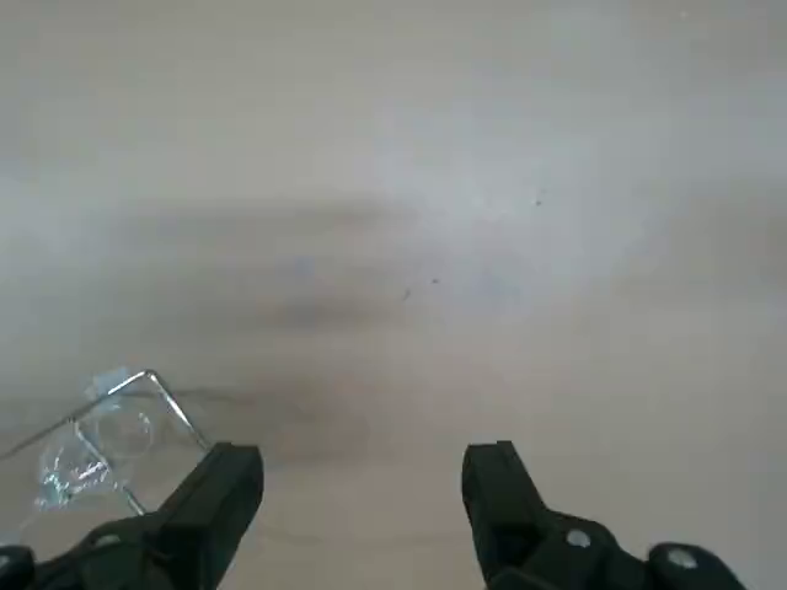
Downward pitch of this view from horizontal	80 deg
